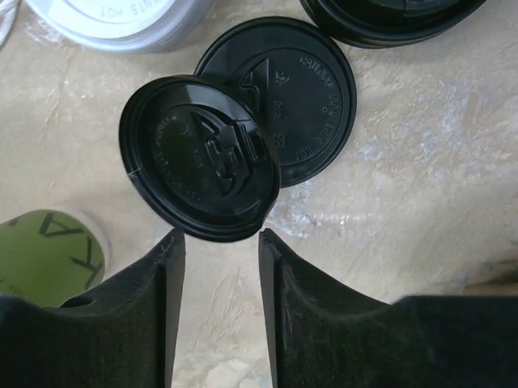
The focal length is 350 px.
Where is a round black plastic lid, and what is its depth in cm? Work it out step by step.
Location: (274, 58)
Edges: (239, 25), (338, 153)
Span in pixels = sqrt((338 - 239)^2 + (153 - 25)^2) = 162 px
Real span ≈ 8.1 cm
Depth = focal length * real span / span in pixels = 350 * 8.1 / 162 = 17.5 cm
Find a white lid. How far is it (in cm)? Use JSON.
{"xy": [119, 26], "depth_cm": 14.8}
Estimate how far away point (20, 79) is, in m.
0.203
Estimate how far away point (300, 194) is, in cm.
20.8
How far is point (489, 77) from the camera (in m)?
0.176
